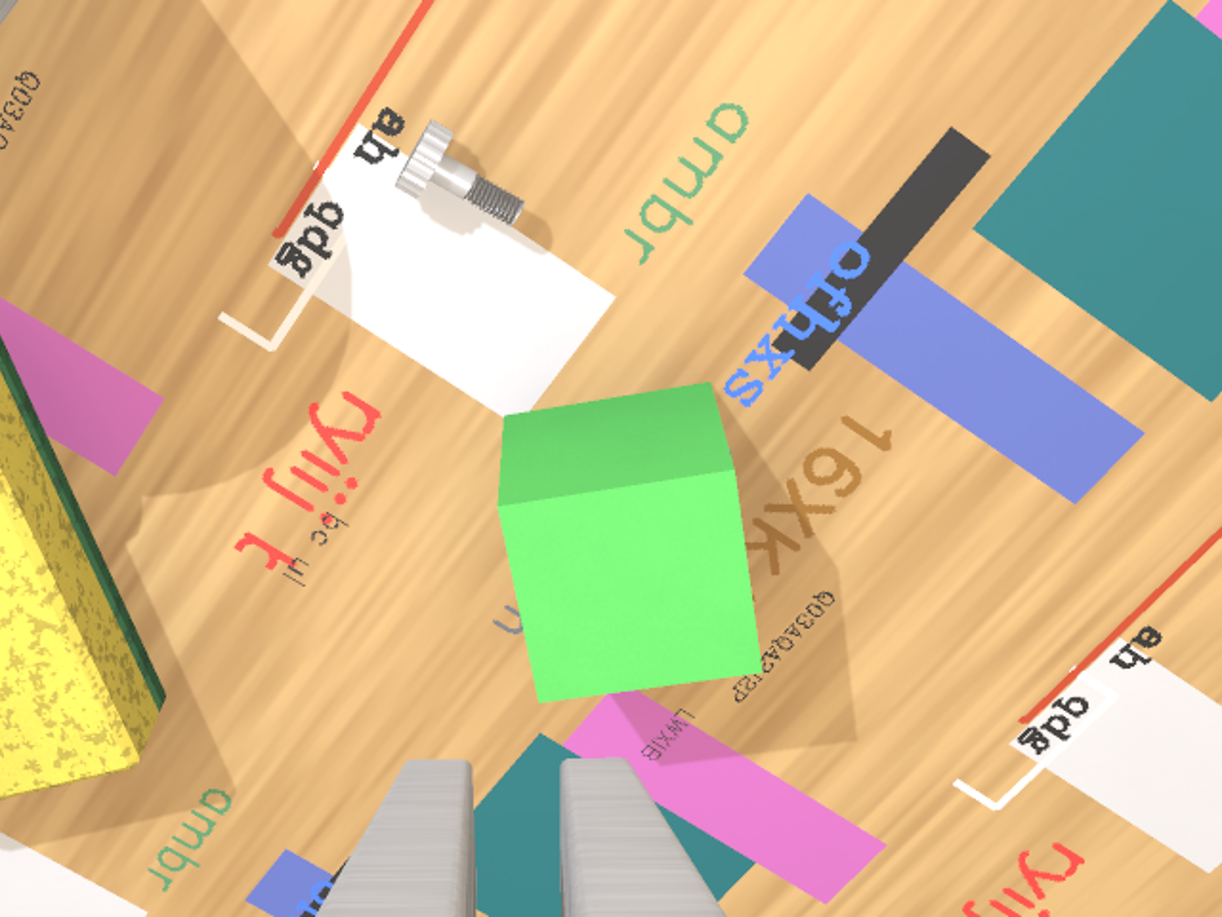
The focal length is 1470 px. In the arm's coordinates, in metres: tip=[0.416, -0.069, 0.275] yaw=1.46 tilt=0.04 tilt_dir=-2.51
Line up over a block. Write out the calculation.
Block: pixel (627, 543)
Where the gripper would land: (537, 135)
Offset right in the picture: about 0.015 m
Offset up in the picture: about -0.066 m
Picture right, in the arm's axes = (cos(yaw), sin(yaw)) = (cos(1.46), sin(1.46)) = (0.111, 0.994)
Picture up, in the arm's axes = (-sin(yaw), cos(yaw)) = (-0.994, 0.111)
Move = offset right * picture right + offset up * picture up = 0.015 * (0.111, 0.994) + (-0.066) * (-0.994, 0.111) = (0.067, 0.008) m
New position = tip + move = (0.416, -0.069) + (0.067, 0.008) = (0.483, -0.061) m
Distance to move = sqrt(0.067^2 + 0.008^2) = 0.067 m
Lined up before the move (within 0.02 m)? 0.067 >= 0.02, so no
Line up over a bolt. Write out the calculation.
Bolt: pixel (453, 176)
Where the gripper would land: (537, 135)
Offset right in the picture: about -0.017 m
Offset up in the picture: about -0.005 m
Picture right, in the arm's axes = (cos(yaw), sin(yaw)) = (cos(1.46), sin(1.46)) = (0.111, 0.994)
Picture up, in the arm's axes = (-sin(yaw), cos(yaw)) = (-0.994, 0.111)
Move = offset right * picture right + offset up * picture up = -0.017 * (0.111, 0.994) + (-0.005) * (-0.994, 0.111) = (0.003, -0.017) m
New position = tip + move = (0.416, -0.069) + (0.003, -0.017) = (0.419, -0.086) m
Distance to move = sqrt(0.003^2 + (-0.017)^2) = 0.017 m
Lined up before the move (within 0.02 m)? 0.017 < 0.02, so yes
